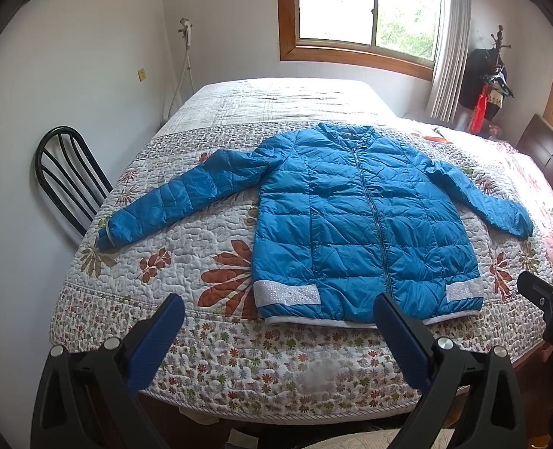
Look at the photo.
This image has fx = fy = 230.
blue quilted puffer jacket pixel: (357, 227)
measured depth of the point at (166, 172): 57.9 cm
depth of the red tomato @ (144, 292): no red tomato in this image
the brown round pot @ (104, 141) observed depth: brown round pot not visible
